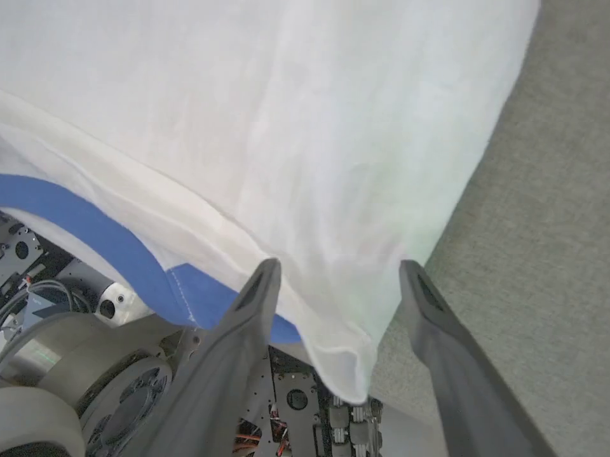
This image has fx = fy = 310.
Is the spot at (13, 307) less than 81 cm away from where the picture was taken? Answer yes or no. yes
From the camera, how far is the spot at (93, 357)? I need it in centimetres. 31.9 cm
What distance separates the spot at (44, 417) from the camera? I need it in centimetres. 20.0 cm
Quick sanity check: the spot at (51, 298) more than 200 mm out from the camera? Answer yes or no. yes
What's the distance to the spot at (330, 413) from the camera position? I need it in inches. 14.0 in
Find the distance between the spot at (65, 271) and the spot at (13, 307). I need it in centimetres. 6.9 cm
